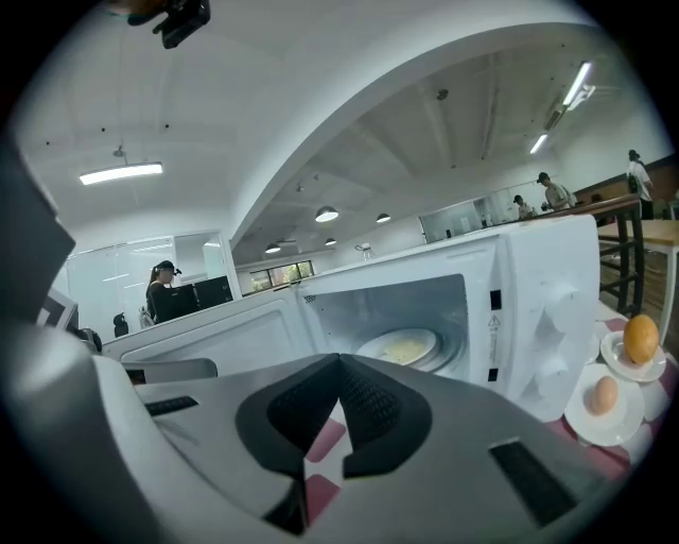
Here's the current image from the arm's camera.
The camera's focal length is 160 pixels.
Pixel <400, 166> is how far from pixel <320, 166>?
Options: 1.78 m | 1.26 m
1.78 m
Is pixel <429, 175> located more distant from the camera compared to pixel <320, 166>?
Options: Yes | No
Yes
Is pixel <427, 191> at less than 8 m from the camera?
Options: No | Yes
Yes
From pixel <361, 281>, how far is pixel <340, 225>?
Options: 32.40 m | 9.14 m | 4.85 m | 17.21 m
4.85 m
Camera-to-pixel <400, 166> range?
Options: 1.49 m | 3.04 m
3.04 m
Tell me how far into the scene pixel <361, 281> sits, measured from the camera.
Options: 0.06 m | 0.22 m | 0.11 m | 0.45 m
0.22 m
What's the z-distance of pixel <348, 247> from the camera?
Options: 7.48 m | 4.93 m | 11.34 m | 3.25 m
4.93 m
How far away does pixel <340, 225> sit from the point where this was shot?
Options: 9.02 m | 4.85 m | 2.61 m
4.85 m
